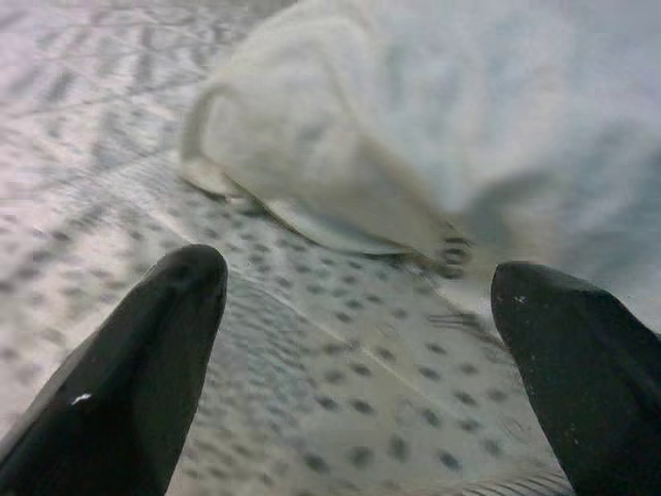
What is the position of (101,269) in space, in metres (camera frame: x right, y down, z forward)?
(-0.115, 0.011, 0.205)

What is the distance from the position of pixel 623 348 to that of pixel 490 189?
12.2cm

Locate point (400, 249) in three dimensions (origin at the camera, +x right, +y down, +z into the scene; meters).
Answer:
(0.037, 0.002, 0.243)

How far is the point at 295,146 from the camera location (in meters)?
0.219

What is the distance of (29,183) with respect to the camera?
0.247 m

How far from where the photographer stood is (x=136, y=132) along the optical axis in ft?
1.044

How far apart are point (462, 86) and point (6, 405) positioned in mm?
217

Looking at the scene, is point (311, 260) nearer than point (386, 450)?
No

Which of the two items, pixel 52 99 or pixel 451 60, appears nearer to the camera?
pixel 451 60

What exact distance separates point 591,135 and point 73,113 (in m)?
0.349

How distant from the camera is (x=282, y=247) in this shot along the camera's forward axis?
24.5 cm

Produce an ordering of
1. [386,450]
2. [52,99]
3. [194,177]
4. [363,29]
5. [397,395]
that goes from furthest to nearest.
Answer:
[52,99]
[194,177]
[363,29]
[397,395]
[386,450]

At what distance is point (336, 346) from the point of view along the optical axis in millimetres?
196

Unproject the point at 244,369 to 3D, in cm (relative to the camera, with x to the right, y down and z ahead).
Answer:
(-3.9, 5.2, 17.6)

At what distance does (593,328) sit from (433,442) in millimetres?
120

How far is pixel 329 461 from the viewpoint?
0.154 m

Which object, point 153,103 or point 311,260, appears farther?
point 153,103

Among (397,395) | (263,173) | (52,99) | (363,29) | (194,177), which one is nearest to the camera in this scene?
(397,395)

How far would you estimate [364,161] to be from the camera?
0.200 m

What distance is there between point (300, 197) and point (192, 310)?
0.163m

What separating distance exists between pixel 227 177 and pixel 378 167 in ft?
0.334

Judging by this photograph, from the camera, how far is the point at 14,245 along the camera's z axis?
20.6 centimetres

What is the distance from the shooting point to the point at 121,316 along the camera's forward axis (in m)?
0.068
